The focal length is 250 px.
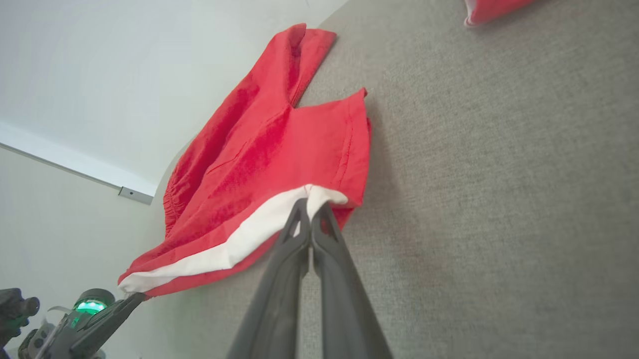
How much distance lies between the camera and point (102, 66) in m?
0.639

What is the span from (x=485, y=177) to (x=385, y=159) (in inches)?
2.82

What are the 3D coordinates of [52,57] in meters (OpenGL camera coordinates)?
(-0.702, 0.324, -0.625)

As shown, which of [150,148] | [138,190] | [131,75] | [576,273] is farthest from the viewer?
[138,190]

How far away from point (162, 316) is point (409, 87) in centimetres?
45.3

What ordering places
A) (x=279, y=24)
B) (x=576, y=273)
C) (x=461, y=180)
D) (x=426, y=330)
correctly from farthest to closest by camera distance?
(x=279, y=24), (x=461, y=180), (x=426, y=330), (x=576, y=273)

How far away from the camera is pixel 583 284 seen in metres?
0.096

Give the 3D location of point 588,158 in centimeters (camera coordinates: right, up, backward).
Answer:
(13.1, 1.1, -11.5)

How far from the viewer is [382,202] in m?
0.180

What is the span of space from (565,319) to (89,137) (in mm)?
1212

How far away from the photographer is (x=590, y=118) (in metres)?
0.121

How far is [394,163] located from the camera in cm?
18.8

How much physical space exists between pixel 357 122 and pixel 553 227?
0.506ft

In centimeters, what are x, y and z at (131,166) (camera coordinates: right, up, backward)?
(-74.2, 5.4, -95.8)

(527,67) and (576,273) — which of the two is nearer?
(576,273)

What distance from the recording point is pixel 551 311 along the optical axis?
99 millimetres

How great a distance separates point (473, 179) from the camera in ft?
0.479

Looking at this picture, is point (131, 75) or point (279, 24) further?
point (131, 75)

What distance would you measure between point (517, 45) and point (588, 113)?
72 mm

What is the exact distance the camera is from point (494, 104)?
6.24 inches

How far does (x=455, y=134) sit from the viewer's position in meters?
0.167

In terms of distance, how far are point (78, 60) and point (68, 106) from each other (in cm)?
22.0
